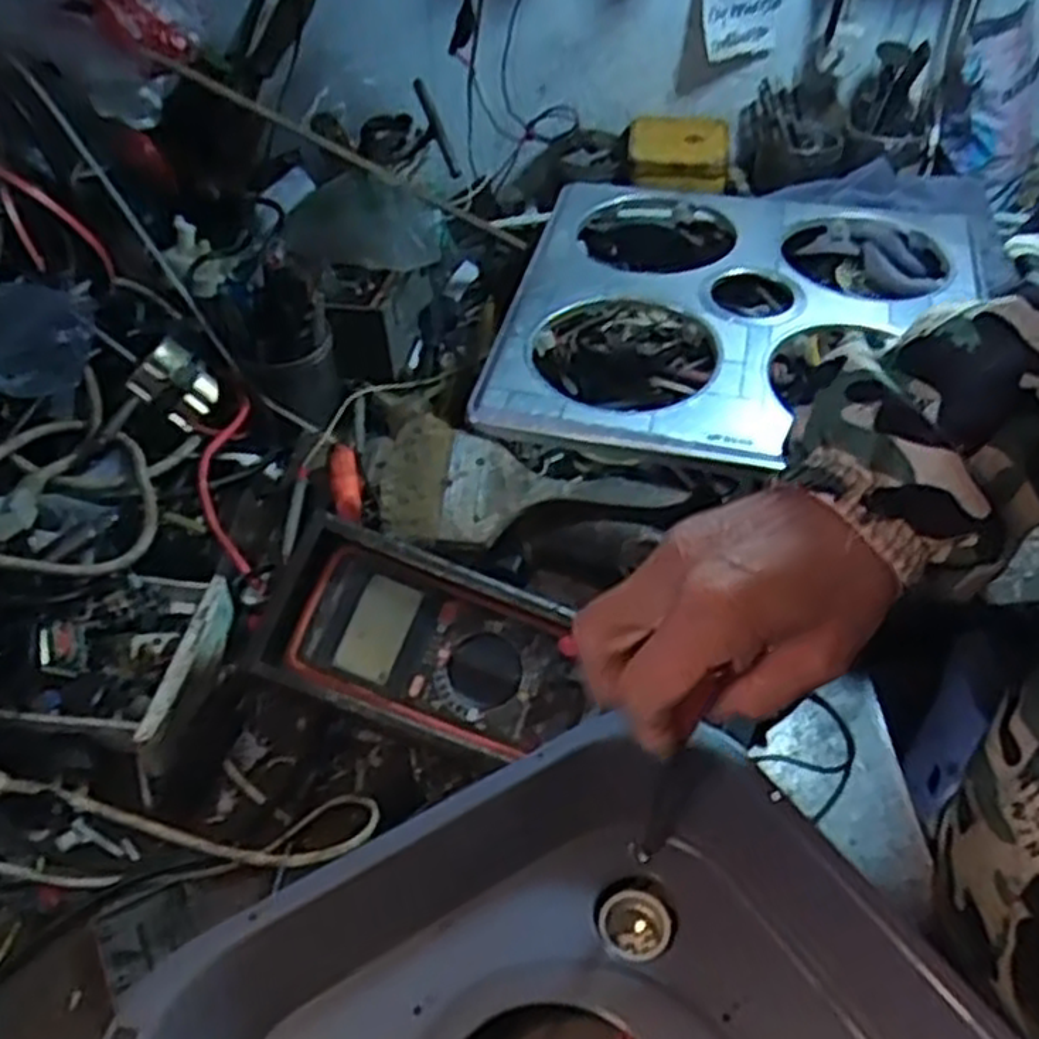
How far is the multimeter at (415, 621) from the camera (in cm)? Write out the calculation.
Edges: (275, 587), (587, 709)
Physical size ≈ 20.0 cm
Size in pixels = √((587 − 275)² + (709 − 587)²) = 335 px
Focal length ≈ 970 px
Distance = focal length × physical size / size in pixels = 970 × 20.0 / 335 = 57.9 cm
